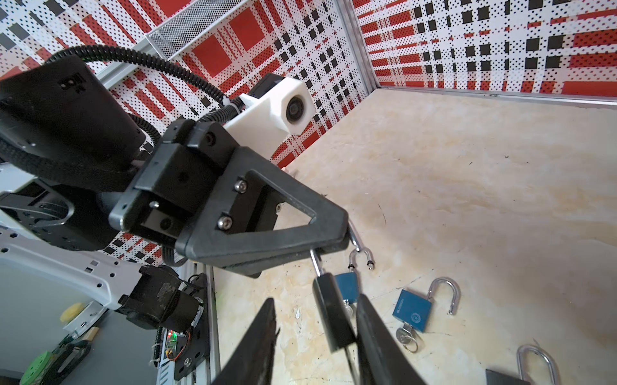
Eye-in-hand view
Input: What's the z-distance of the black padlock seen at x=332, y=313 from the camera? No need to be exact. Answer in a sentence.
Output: Seen from the camera, the black padlock seen at x=332, y=313 lies at a depth of 3 inches.
